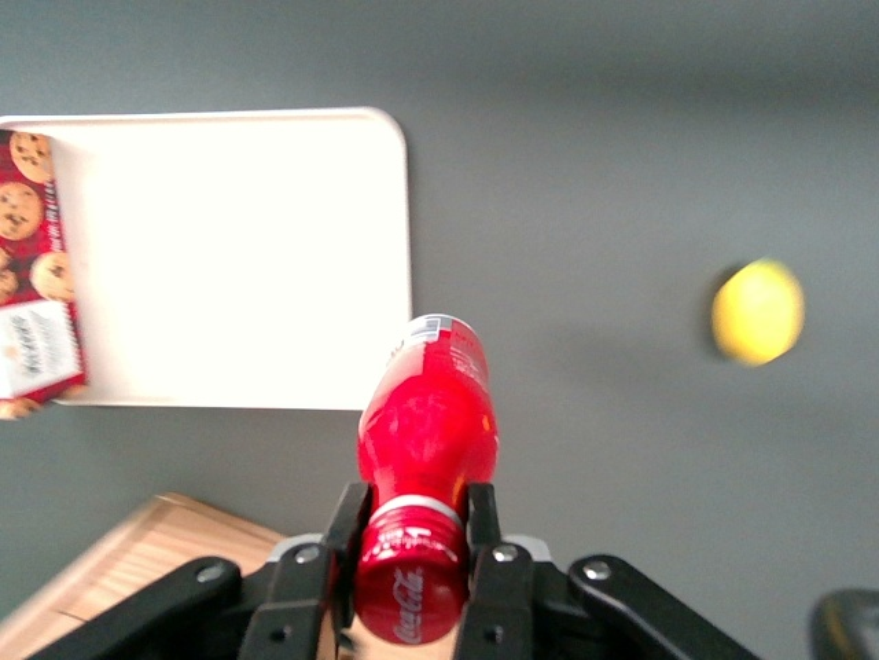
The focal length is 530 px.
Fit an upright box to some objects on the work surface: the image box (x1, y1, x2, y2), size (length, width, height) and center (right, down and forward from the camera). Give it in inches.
1. yellow lemon: [711, 260, 805, 366], [3.2, 2.7, 1.5], [10.4, -0.6, 17.4] in

